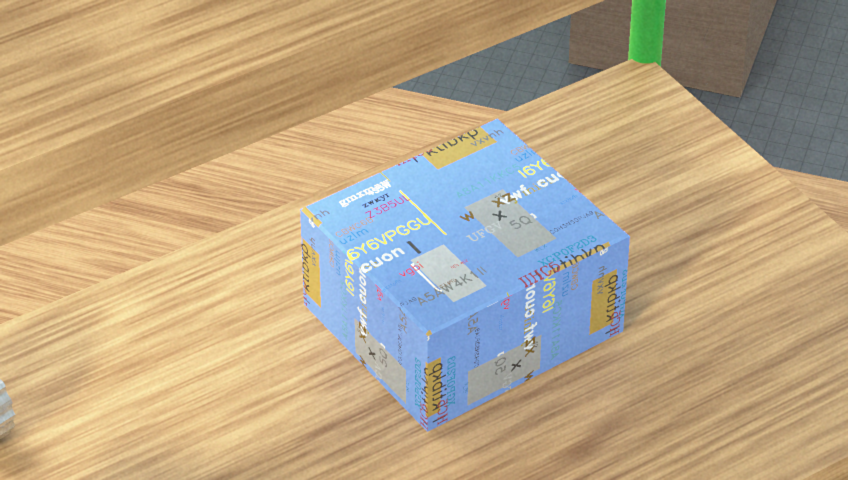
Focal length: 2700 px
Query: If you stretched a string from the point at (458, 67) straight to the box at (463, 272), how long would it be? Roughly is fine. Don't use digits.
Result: one hundred ninety-six centimetres
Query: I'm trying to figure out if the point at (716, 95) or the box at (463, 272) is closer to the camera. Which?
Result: the box at (463, 272)
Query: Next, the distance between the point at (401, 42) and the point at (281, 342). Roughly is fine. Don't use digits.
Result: twenty-three centimetres
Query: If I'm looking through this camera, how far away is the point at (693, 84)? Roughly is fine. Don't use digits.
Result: two hundred sixty-one centimetres
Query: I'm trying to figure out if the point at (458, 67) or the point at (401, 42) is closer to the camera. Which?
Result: the point at (401, 42)
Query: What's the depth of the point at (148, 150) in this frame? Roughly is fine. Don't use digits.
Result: forty-nine centimetres
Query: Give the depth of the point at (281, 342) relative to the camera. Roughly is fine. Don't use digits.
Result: seventy-three centimetres
